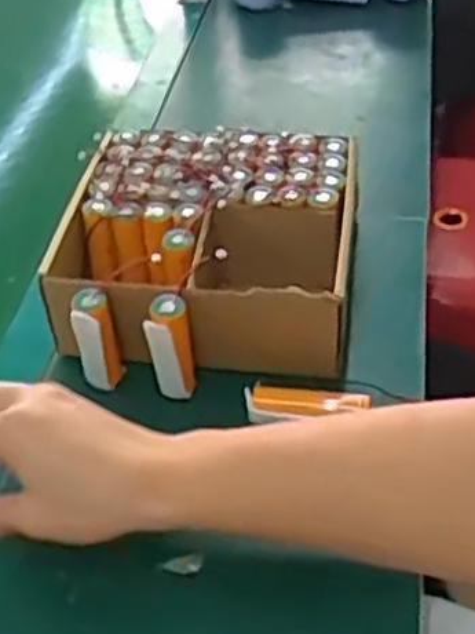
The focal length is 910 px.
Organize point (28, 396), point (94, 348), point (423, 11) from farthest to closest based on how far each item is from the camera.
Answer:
point (423, 11) > point (94, 348) > point (28, 396)

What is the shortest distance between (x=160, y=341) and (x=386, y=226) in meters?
0.245

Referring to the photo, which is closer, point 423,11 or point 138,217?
point 138,217

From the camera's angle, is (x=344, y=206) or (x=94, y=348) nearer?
(x=94, y=348)

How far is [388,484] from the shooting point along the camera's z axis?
42.2 centimetres

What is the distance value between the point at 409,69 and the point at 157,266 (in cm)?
45.9

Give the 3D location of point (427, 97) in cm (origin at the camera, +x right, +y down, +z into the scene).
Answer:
(19.0, -22.0, 90.4)

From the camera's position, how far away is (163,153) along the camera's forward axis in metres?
0.664

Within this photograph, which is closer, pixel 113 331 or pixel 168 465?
pixel 168 465

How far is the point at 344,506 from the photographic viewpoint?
0.430 metres

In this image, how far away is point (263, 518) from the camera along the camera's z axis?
0.439 meters

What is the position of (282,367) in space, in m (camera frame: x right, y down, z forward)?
(0.029, 0.032, 0.589)

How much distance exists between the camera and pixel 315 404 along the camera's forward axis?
0.558 metres

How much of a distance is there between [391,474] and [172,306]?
0.587 feet

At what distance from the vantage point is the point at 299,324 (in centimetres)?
56.0

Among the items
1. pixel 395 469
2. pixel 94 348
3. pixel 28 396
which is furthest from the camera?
pixel 94 348

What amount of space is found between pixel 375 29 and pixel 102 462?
71.8cm

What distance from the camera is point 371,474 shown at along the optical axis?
0.425 meters

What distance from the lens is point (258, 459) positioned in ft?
1.452

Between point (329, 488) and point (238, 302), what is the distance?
158 mm

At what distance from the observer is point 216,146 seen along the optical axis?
665mm

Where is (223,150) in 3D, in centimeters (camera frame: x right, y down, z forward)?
(-1.0, -12.2, 65.9)

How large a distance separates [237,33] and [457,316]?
441 mm
